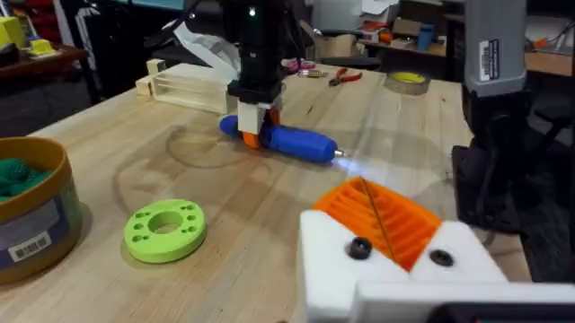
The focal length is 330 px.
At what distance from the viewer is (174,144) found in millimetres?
560

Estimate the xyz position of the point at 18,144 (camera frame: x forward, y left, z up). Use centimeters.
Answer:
(36.9, 30.1, 2.3)

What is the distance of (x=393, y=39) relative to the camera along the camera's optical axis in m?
1.887

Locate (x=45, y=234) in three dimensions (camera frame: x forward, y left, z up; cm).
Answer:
(31.4, 23.0, -6.7)

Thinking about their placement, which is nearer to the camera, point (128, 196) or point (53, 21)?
point (128, 196)

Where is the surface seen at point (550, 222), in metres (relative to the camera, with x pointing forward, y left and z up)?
(1.503, -1.221, -0.262)

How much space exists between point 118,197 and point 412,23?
6.215 feet

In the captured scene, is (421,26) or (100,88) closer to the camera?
(421,26)

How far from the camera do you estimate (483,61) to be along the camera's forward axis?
0.363 metres

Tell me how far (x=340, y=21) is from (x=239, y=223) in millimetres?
1974

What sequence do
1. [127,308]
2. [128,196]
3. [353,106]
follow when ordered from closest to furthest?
[127,308] < [128,196] < [353,106]

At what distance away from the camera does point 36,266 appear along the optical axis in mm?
321

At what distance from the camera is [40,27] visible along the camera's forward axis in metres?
3.143

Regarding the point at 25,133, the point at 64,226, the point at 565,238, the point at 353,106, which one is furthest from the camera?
the point at 25,133

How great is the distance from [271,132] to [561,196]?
1.837 metres

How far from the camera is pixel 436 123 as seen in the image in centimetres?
65.7

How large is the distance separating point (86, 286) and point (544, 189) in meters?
2.081

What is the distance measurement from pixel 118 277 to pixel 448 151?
0.528 m

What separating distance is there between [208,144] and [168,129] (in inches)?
3.94

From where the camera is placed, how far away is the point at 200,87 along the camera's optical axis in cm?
68.0

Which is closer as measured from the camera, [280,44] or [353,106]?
[280,44]

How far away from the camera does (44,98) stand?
2744mm

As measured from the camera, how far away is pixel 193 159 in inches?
20.48
